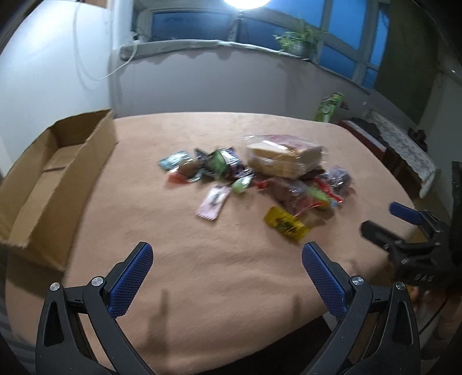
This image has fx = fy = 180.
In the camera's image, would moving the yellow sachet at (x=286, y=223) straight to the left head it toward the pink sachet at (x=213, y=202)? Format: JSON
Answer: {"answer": "yes"}
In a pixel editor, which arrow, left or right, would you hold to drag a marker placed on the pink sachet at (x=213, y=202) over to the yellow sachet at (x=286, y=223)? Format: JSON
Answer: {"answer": "right"}
